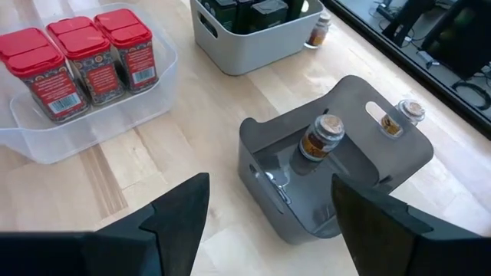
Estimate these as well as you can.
fingertips to the jar located at x=324, y=133 under 380 mm? -> Yes.
Right or left: which way to slide the gripper toward the dark tray located at x=287, y=180? Answer in a sentence. -> The lateral correction needed for the dark tray located at x=287, y=180 is to the right.
By how much should the gripper move forward to bring its tips level with the dark tray located at x=287, y=180? Measure in mm. Answer in a sentence. -> The forward distance from the fingertips along the tool axis to the dark tray located at x=287, y=180 is 184 mm.
